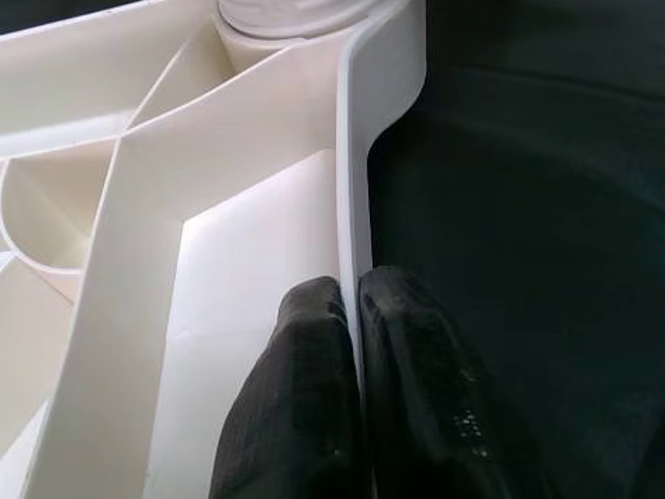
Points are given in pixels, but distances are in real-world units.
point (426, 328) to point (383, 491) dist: 2.0 centimeters
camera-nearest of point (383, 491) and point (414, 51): point (383, 491)
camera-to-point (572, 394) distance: 11.0 centimeters
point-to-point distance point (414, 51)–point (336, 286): 9.2 centimeters
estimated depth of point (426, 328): 7.1 centimeters
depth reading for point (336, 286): 9.2 centimeters
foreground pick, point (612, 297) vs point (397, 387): point (397, 387)
